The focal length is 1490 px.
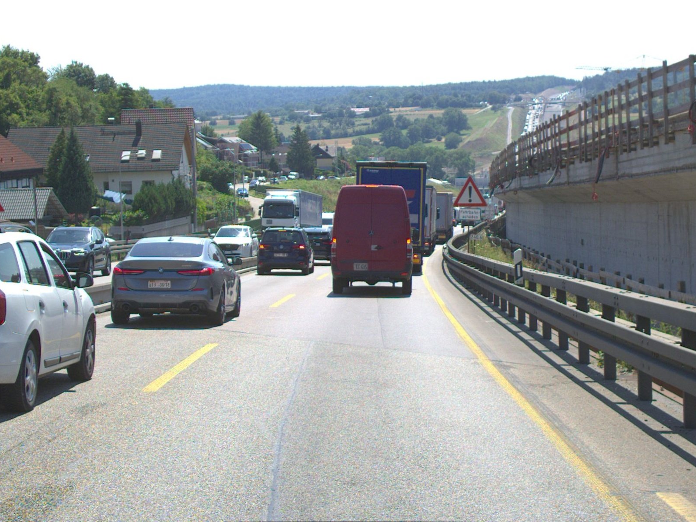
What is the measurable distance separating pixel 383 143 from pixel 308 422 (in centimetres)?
4272

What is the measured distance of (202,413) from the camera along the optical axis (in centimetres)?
1244

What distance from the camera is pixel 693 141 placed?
30250mm

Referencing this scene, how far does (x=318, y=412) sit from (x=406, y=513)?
4.56m

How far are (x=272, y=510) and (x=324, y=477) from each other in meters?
1.16

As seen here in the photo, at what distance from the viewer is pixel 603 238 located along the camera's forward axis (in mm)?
50807

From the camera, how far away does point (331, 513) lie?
26.5 ft

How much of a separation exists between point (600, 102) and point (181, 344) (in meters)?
24.9

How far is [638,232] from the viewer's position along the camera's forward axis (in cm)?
4297

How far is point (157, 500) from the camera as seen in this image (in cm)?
845

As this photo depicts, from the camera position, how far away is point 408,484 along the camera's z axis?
910 cm

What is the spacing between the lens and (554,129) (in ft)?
180

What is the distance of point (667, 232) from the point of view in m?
38.5

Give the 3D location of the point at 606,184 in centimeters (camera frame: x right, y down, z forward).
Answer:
(744, -220, 4302)

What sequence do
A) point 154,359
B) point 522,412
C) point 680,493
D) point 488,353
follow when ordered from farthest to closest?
point 488,353 → point 154,359 → point 522,412 → point 680,493

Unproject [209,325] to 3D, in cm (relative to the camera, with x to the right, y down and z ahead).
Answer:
(-221, 101, 2367)

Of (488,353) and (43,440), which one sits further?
(488,353)

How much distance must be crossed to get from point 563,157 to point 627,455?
42.6 m

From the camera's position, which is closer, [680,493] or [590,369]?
[680,493]

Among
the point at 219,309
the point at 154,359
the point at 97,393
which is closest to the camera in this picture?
the point at 97,393

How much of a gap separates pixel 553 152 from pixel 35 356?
44993mm

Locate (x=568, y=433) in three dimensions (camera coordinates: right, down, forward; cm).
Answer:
(170, 131, 1147)

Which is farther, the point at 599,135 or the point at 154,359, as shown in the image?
the point at 599,135
